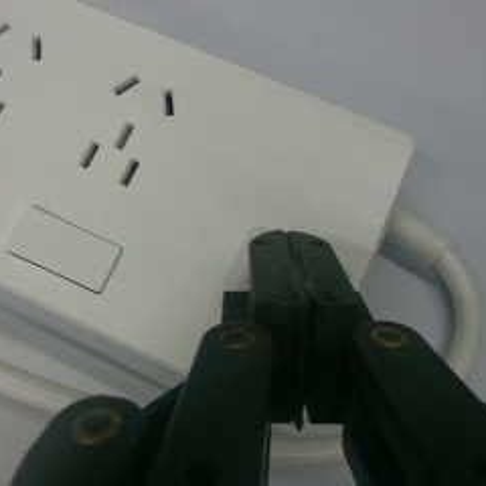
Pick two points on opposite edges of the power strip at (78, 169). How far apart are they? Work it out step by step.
Actual size ≈ 9.5 cm
Edge pixels: (21, 312), (137, 27)
Apparent size = √((137 - 21)² + (312 - 27)²) = 308 px
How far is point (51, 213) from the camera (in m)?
0.119
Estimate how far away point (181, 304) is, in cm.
11.4
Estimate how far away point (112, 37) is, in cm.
13.0
